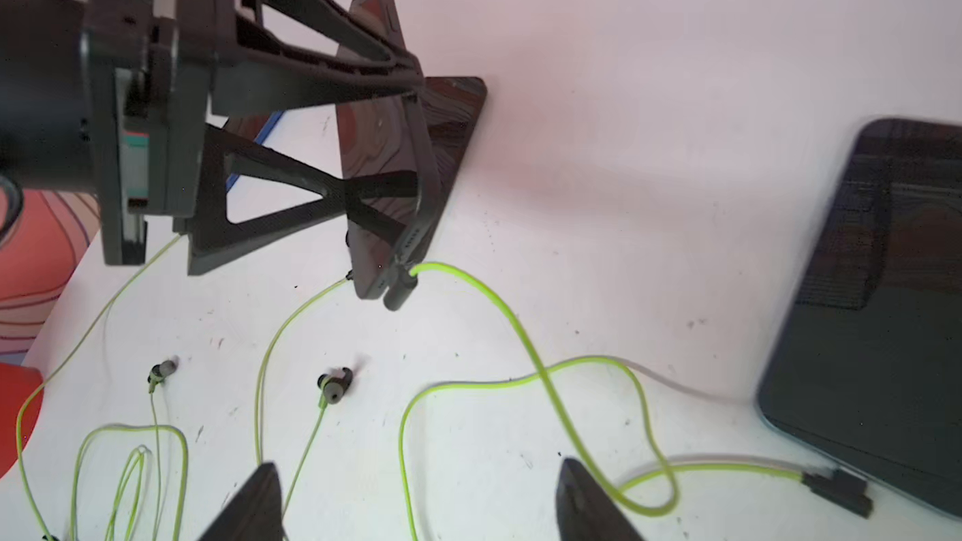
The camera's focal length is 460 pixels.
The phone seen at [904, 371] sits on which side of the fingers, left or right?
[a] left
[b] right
[b]
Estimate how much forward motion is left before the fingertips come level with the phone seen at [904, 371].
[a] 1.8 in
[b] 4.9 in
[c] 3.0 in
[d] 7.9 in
[c]
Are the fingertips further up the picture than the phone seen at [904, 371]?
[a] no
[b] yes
[a]
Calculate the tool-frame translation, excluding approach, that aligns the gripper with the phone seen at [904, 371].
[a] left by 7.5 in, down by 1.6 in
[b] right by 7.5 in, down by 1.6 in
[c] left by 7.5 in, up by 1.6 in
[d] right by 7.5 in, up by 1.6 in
[b]
